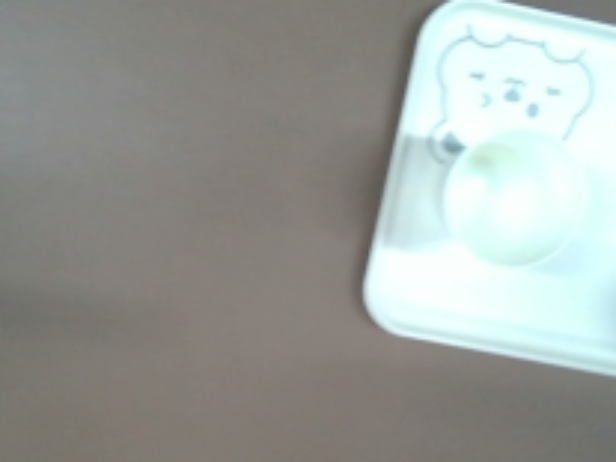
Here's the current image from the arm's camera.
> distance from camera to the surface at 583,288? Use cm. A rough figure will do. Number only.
43
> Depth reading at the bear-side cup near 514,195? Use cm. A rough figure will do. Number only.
42
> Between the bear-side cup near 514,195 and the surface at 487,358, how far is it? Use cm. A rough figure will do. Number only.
11
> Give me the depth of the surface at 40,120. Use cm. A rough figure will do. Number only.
41
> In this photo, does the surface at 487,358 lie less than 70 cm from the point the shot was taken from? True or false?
True
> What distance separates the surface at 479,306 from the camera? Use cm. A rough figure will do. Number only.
42
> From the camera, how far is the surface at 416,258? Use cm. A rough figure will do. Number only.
42
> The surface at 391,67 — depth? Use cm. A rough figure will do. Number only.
41
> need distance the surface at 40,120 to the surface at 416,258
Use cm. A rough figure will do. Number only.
27
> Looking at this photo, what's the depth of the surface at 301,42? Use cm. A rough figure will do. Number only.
41
